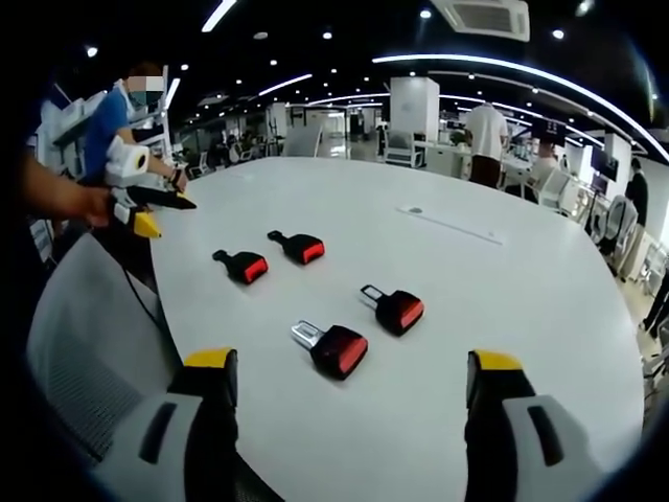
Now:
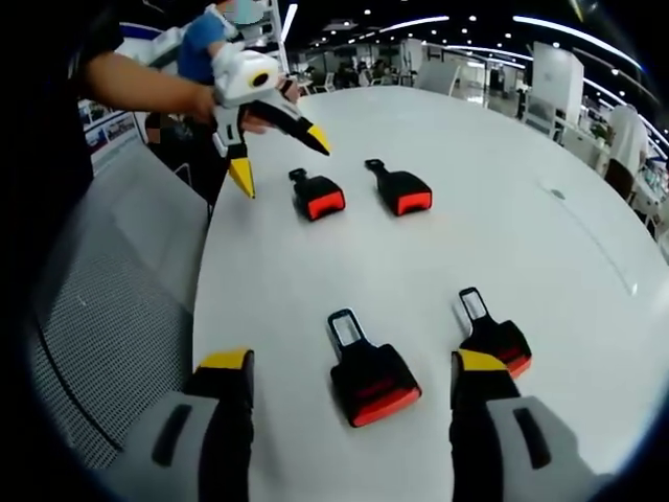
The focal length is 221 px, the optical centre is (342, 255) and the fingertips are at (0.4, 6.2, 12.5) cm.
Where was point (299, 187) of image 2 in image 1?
[229, 263]
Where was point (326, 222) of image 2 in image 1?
[258, 282]
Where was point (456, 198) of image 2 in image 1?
[342, 238]
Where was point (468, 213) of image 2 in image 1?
[351, 247]
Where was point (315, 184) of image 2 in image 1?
[240, 259]
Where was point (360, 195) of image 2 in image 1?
[273, 258]
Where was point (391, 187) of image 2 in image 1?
[294, 247]
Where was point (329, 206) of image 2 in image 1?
[258, 270]
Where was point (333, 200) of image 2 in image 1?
[260, 265]
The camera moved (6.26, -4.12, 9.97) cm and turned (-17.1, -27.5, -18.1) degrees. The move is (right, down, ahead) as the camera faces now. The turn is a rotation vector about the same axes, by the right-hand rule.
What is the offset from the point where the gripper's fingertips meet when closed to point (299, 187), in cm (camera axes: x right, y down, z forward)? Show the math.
In image 1: (229, 263)
Lens distortion: too large to triangulate
Estimated depth: about 26.9 cm
Right of the camera: about -5.5 cm
Down from the camera: about -8.7 cm
From the fingertips = (right, down, depth) - fingertips = (-5.5, -8.7, 26.9) - (0.4, 6.2, 12.5) = (-5.9, -14.9, 14.4) cm
Is that point where the fingertips would close? no
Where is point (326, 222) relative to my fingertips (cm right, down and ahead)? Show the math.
In image 1: (258, 282)
Lens distortion: too large to triangulate
Estimated depth: about 26.3 cm
Right of the camera = (x - centre x) * depth / focal length = (326 - 342) * 26.3 / 221 = -1.9 cm
Down from the camera = (y - centre y) * depth / focal length = (222 - 255) * 26.3 / 221 = -3.9 cm
From the fingertips = (right, down, depth) - fingertips = (-1.9, -3.9, 26.3) - (0.4, 6.2, 12.5) = (-2.3, -10.1, 13.8) cm
Is that point where the fingertips would close? no
